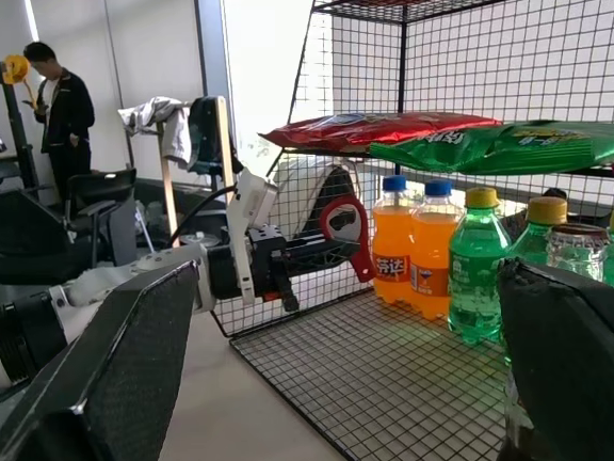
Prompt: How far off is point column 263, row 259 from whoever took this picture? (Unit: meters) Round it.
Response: Somewhere near 0.37 meters.

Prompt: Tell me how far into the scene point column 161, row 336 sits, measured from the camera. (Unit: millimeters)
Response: Looks like 79 millimeters.

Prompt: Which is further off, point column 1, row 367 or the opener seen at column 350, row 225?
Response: That's the opener seen at column 350, row 225.

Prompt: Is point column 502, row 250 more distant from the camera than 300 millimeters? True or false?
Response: true

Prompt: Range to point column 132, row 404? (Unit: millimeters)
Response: About 66 millimeters.

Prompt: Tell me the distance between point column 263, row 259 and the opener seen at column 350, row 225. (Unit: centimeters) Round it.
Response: Somewhere around 9 centimeters.

